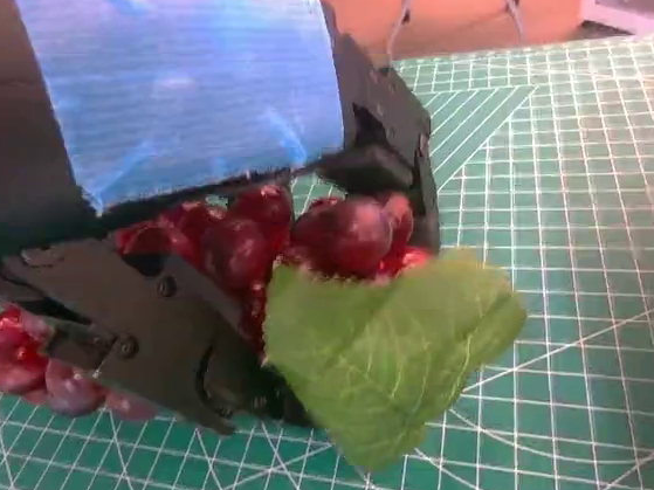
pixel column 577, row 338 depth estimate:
133 millimetres
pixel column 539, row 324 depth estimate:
139 millimetres
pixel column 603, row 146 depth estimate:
187 millimetres
